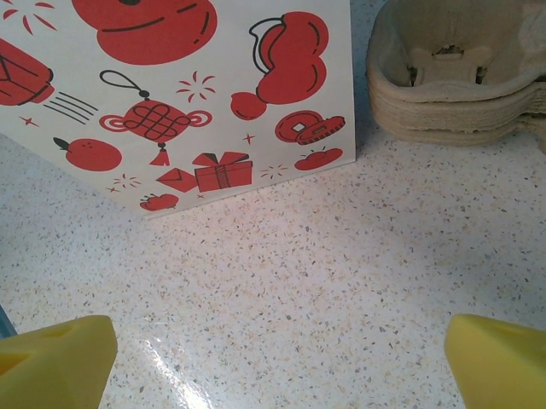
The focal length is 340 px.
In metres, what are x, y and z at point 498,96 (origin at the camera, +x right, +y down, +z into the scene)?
(0.131, -0.065, 0.193)

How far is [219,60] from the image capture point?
6.80 inches

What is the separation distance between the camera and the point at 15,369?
0.207 feet

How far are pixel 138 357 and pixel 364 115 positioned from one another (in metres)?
0.29

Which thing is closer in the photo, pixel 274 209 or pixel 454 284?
pixel 454 284

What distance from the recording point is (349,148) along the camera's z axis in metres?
0.28

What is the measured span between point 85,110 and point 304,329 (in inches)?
8.26

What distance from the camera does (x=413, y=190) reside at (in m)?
0.28

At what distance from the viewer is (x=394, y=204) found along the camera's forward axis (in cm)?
27.5

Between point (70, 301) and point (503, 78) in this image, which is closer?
point (503, 78)

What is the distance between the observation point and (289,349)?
0.26 meters

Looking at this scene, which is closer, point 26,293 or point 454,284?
point 454,284

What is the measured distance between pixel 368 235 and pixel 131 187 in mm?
194

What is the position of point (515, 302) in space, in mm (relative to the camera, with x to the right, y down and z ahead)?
(169, 66, 231)

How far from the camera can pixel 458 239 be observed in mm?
254

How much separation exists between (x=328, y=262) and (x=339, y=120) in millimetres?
112

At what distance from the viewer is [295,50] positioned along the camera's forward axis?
0.18 m

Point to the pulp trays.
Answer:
[456, 77]
